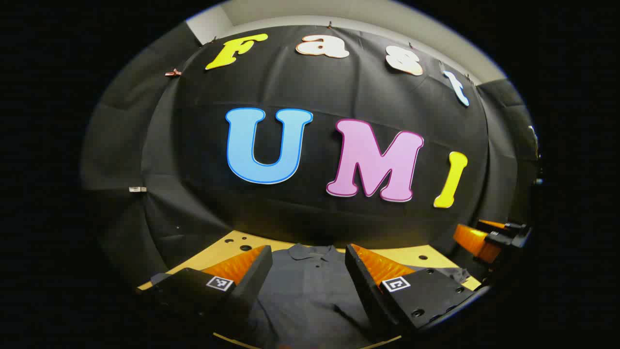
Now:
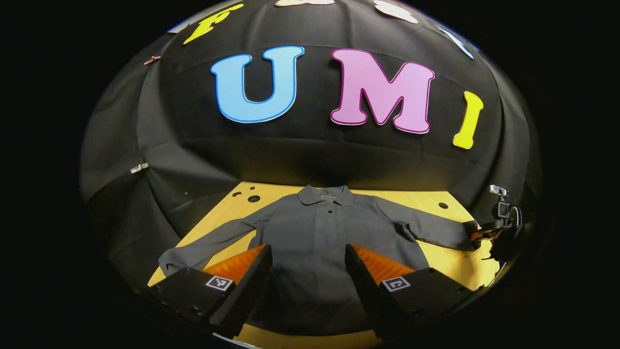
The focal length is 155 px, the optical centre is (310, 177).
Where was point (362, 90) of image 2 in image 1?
[357, 164]
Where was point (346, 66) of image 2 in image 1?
[346, 139]
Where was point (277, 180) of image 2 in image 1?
[269, 235]
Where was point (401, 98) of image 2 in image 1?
[390, 170]
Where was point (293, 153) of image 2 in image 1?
[288, 214]
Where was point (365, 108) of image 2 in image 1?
[357, 181]
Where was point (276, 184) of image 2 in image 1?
[268, 238]
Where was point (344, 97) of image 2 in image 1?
[340, 170]
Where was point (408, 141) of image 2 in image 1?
[392, 208]
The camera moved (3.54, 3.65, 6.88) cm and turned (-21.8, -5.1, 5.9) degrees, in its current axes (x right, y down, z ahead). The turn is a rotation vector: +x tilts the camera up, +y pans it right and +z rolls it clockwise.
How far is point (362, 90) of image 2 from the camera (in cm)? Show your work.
Match in image 1: (357, 164)
Lens distortion: too large to triangulate
Depth ≈ 37.6 cm
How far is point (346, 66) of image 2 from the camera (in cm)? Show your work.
Match in image 1: (346, 139)
Lens distortion: too large to triangulate
Depth ≈ 33.6 cm
